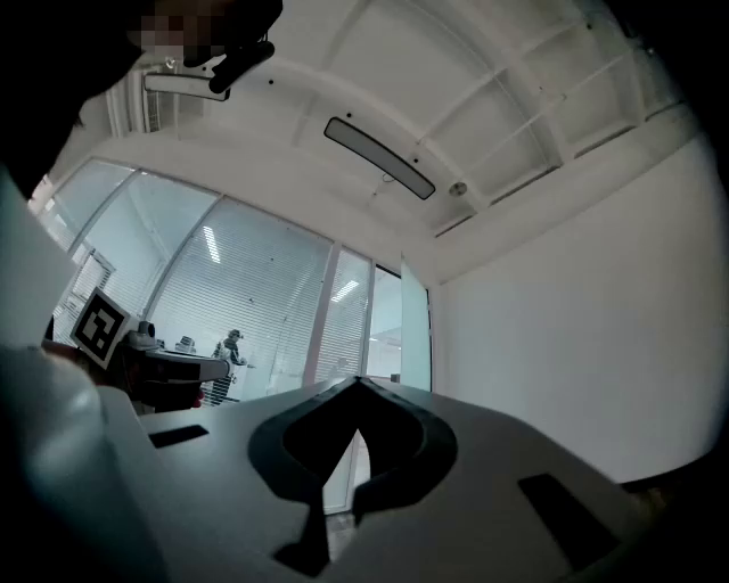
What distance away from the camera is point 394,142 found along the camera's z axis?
1.789 meters

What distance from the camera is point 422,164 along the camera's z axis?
6.584 feet

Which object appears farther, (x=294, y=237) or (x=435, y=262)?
(x=435, y=262)

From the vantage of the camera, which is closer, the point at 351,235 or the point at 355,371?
the point at 355,371

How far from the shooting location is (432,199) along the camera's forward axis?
2.471 metres

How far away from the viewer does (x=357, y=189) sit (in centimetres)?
225.3

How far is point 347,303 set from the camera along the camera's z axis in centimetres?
151.5

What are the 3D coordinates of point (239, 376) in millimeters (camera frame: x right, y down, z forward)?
(-780, 542, 880)

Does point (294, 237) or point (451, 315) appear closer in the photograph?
point (294, 237)

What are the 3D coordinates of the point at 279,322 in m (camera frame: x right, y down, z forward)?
(-0.598, 0.230, 1.145)

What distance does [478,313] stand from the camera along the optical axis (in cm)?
177.4

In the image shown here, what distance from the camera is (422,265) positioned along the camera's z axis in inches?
93.83

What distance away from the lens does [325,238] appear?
1628 millimetres

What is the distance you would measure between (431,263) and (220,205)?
271.4 centimetres

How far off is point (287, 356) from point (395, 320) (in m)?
1.183

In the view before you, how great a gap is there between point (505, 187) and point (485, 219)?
612mm

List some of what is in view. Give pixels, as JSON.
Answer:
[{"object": "glass door", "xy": [417, 333]}]

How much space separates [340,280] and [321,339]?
0.562m
